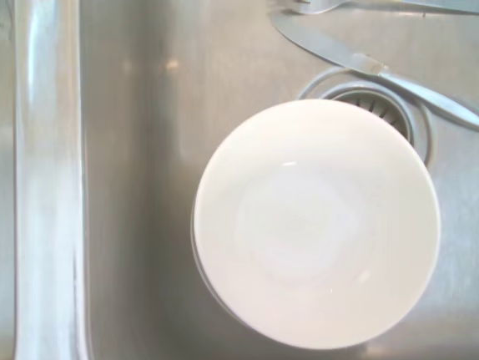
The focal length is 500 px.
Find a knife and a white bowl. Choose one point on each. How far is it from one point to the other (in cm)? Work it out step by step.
Knife: at (370, 68), depth ≈ 41.6 cm
White bowl: at (316, 220), depth ≈ 33.9 cm
Offset across the image ≈ 13.7 cm
Depth offset = 41.6 - 33.9 = 7.7 cm
Total distance = √(offset across the image² + depth offset²) = √(13.7² + 7.7²) = 15.7 cm
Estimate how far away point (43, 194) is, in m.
0.21
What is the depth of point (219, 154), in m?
0.31
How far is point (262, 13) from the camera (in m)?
0.41
